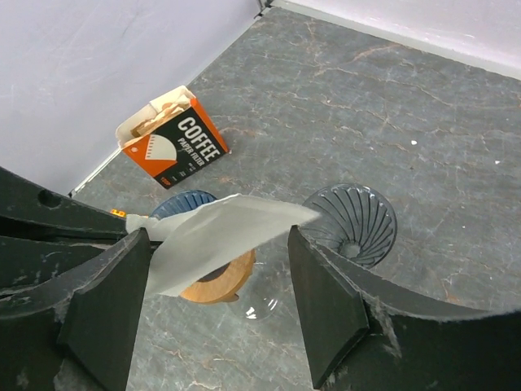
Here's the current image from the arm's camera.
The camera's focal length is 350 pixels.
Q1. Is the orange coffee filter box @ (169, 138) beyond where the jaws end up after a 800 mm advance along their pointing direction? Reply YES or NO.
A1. NO

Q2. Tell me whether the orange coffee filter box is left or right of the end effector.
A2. left

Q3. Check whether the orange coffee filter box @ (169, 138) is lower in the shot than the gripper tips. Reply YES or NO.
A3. NO

